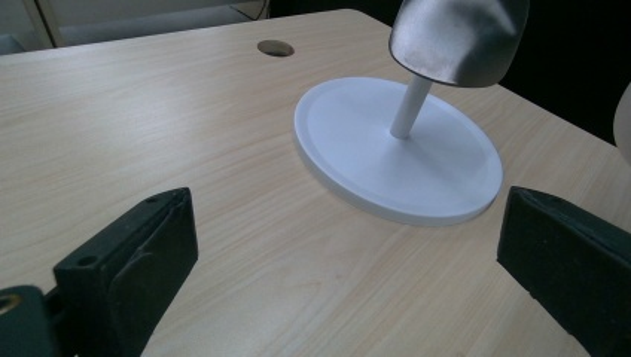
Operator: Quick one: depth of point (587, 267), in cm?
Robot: I'd say 6.4 cm.
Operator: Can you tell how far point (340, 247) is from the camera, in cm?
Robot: About 22.9 cm from the camera.
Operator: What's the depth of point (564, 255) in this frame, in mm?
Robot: Estimated at 69 mm.
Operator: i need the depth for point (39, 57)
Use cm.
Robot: I'd say 32.0 cm.
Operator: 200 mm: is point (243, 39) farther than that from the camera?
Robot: yes
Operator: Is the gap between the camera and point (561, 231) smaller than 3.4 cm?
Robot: no
